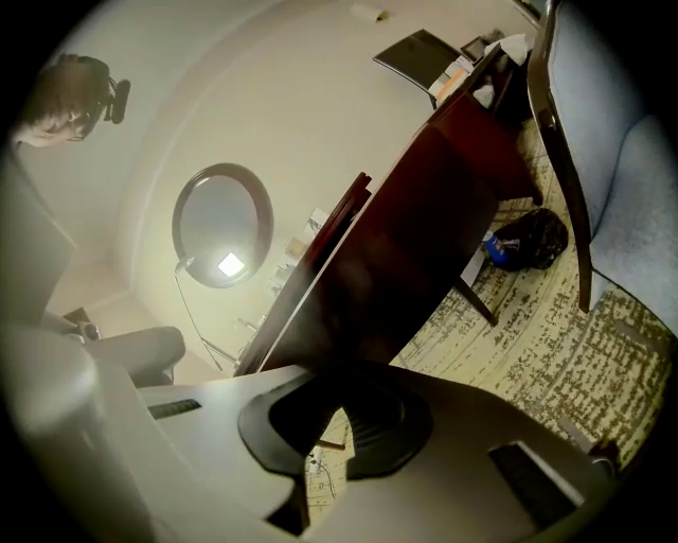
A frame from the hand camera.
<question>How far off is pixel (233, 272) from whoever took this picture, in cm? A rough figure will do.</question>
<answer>93</answer>
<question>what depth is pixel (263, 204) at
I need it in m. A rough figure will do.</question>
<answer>0.83</answer>
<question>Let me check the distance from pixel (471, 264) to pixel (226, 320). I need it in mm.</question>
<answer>1617</answer>
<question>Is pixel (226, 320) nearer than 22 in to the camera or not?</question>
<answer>no</answer>
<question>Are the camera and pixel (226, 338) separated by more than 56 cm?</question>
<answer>yes</answer>
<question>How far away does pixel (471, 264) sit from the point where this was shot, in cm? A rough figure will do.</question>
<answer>69</answer>
